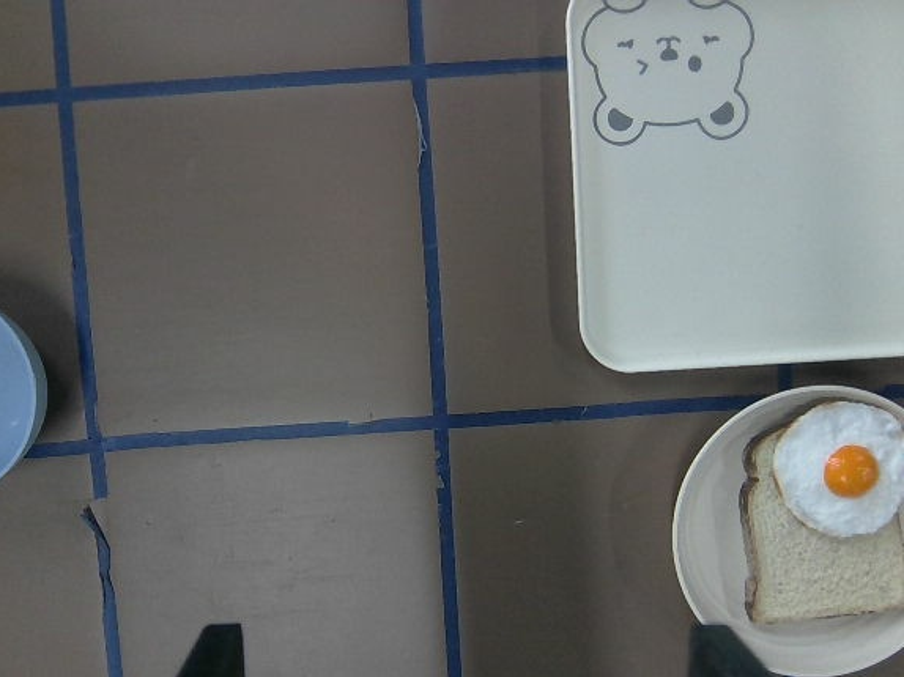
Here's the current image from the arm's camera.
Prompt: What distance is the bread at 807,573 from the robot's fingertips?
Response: 42.8 cm

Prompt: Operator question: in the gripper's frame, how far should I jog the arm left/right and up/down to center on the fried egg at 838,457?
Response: 27.0 cm right, then 2.9 cm down

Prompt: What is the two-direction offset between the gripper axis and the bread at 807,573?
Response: 25.7 cm right, then 11.0 cm down

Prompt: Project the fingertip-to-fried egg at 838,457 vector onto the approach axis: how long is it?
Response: 31.9 cm

